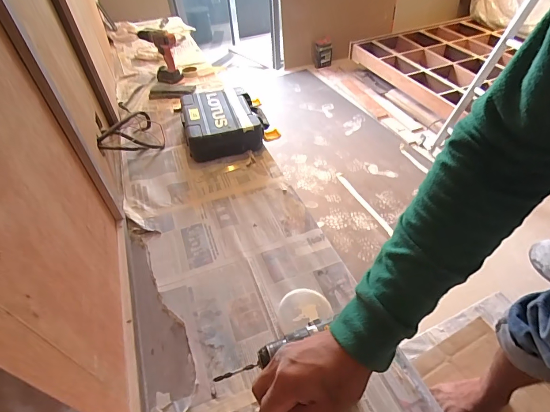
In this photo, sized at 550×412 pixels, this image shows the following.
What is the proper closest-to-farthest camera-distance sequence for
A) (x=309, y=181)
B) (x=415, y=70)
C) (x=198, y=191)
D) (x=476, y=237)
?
(x=476, y=237), (x=198, y=191), (x=309, y=181), (x=415, y=70)

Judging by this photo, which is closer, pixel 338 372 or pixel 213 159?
pixel 338 372

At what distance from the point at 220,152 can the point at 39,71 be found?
0.567m

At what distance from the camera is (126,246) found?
85.8 cm

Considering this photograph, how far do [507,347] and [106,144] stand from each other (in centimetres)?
114.8

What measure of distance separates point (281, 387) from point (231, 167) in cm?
85.9

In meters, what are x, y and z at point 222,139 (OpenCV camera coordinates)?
(-0.170, -0.218, 1.083)

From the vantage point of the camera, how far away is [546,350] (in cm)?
52.6

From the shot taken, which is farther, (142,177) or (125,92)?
(125,92)

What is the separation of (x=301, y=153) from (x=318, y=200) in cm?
46.2

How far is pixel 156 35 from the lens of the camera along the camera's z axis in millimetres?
1431

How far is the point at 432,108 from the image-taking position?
7.631 ft

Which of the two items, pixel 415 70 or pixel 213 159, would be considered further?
pixel 415 70

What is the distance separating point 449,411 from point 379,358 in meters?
0.648

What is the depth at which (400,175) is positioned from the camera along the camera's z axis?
83.85 inches

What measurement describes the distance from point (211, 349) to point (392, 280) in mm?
491

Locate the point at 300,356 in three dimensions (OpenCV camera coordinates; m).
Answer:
(0.026, 0.150, 0.330)

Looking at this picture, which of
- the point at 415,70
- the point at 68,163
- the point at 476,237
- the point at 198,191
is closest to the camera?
the point at 476,237

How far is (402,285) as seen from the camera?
32.1 cm

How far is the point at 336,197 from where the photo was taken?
2.061 meters

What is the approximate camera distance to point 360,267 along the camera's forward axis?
1.698 meters

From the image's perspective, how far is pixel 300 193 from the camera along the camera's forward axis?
2.092 metres

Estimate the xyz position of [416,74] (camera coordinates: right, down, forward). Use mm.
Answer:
(1059, -985, 2477)
